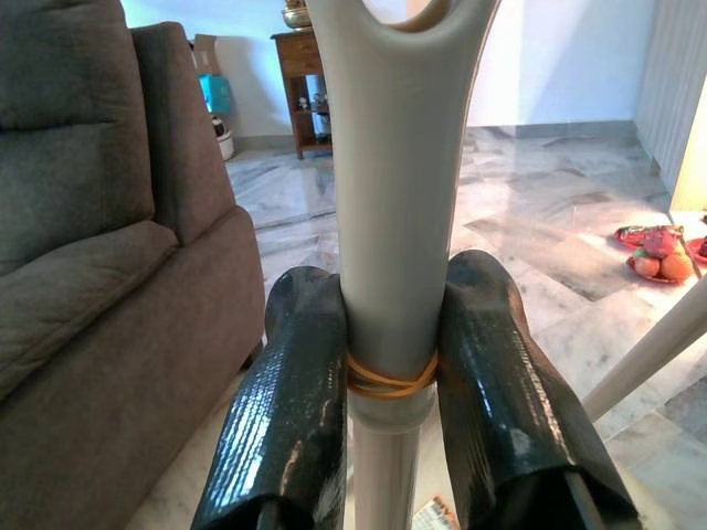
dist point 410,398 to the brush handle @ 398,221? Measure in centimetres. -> Roughly 4.2 centimetres in a straight line.
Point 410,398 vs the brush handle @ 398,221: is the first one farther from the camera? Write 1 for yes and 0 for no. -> 1
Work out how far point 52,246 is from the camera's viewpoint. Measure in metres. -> About 0.785 metres from the camera.
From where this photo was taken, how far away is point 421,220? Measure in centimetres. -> Close to 7.2 centimetres.
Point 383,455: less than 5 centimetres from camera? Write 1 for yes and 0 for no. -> 0
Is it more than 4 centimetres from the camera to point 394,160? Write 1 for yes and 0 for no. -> 1
